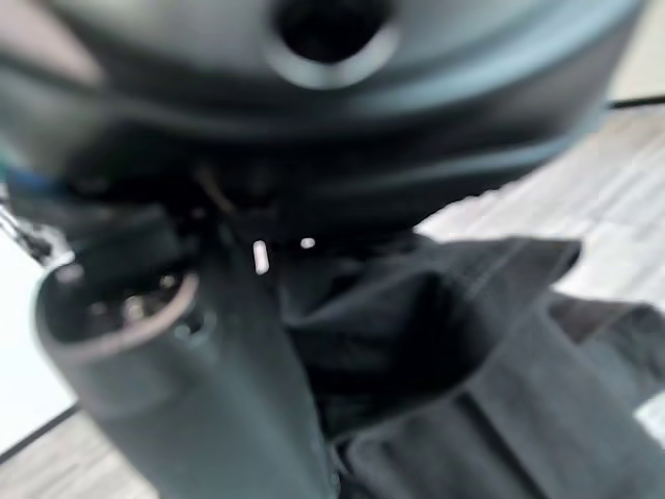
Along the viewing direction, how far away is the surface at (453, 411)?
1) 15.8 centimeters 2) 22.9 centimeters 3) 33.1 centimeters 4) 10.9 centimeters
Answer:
4) 10.9 centimeters
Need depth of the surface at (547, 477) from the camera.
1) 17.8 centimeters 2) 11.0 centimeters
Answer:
2) 11.0 centimeters
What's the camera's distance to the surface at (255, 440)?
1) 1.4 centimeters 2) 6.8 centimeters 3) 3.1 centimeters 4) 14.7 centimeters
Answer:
2) 6.8 centimeters
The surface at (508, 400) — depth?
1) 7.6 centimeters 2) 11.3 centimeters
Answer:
2) 11.3 centimeters
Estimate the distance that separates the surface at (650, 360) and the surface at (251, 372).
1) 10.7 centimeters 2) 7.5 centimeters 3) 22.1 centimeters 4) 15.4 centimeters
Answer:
3) 22.1 centimeters
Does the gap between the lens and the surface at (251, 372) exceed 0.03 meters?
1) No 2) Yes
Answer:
2) Yes
